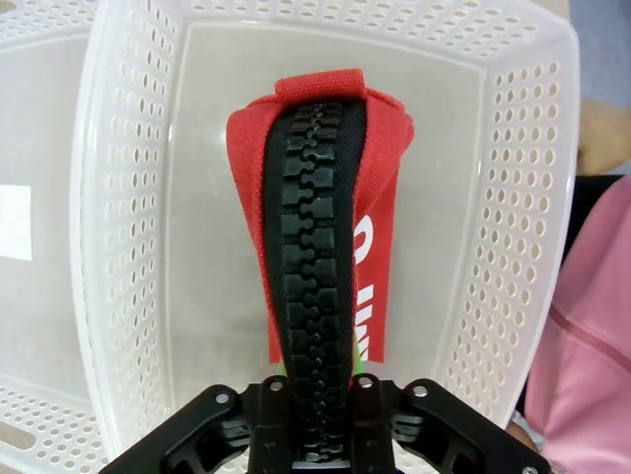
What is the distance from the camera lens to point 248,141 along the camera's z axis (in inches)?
3.68

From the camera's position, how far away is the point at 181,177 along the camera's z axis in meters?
0.19

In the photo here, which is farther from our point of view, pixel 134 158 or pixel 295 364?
pixel 134 158

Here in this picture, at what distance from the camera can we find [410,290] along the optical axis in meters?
0.22

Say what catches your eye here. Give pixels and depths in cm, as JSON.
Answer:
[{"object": "pouch", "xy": [315, 227], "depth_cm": 8.2}]

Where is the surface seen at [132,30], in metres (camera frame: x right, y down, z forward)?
(-0.079, -0.092, 0.120)

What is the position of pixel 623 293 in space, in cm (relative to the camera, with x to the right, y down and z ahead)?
(26.7, 4.3, 22.5)

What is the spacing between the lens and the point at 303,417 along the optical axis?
91 mm

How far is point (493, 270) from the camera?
7.29 inches

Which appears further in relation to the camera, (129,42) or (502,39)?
(502,39)

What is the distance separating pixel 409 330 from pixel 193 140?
0.18 meters

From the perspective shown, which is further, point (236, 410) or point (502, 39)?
point (502, 39)

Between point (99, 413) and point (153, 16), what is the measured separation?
0.628 ft

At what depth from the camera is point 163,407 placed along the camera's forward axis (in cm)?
20.9

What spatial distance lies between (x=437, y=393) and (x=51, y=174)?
0.23 metres

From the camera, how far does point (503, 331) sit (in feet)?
0.57

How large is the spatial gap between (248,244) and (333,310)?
4.92 inches

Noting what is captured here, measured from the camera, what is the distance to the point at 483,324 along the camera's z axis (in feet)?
0.62
